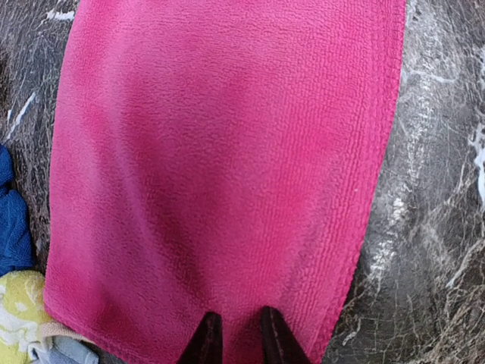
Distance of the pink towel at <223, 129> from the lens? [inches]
About 3.5 inches.
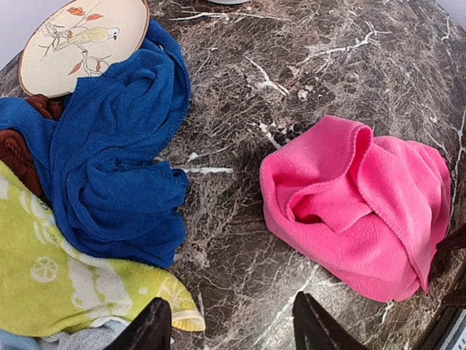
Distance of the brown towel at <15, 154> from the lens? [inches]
About 7.4 inches.
